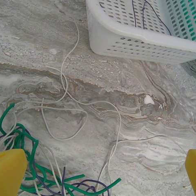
I'm trying to tell which is farther from the camera, the spot at pixel 124,75 or the spot at pixel 143,174.
=> the spot at pixel 124,75
I'm trying to tell which is farther from the camera, the spot at pixel 156,141 or the spot at pixel 114,29.
=> the spot at pixel 156,141
I'm trying to tell which is farther from the camera, the spot at pixel 191,34 or the spot at pixel 39,65.
=> the spot at pixel 191,34
